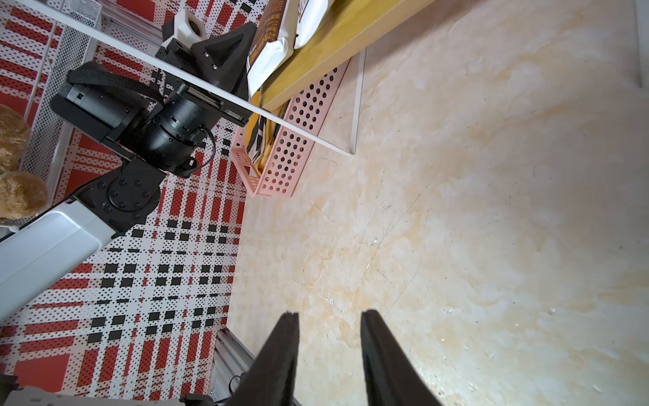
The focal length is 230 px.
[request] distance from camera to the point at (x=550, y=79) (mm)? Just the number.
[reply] 200
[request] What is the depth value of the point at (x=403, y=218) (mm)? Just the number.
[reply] 283
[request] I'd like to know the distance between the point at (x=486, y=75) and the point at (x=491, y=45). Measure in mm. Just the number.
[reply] 31
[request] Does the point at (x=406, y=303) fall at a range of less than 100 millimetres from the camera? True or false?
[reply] false
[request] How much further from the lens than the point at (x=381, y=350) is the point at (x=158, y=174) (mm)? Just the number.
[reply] 205
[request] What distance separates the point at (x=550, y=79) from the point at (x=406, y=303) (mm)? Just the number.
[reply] 243
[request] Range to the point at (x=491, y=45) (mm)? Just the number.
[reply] 242
